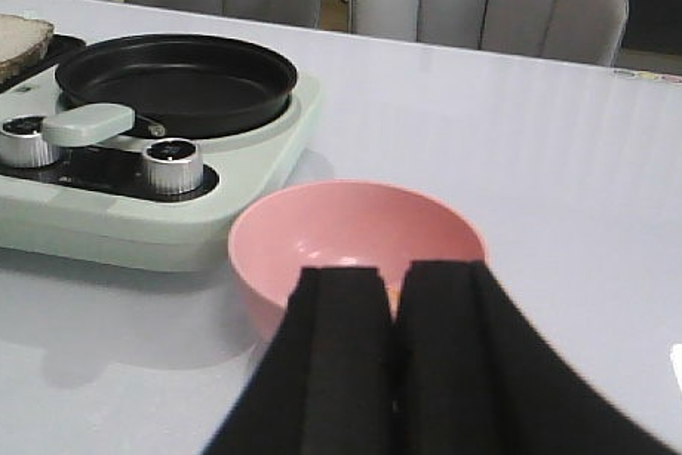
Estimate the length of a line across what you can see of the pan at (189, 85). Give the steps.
Real size ≈ 15.3 cm
Opposite edges: (60, 86), (292, 86)
Size in the image = 292 - 60 = 232 px
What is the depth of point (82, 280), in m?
0.416
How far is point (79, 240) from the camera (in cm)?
38.9
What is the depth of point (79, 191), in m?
0.392
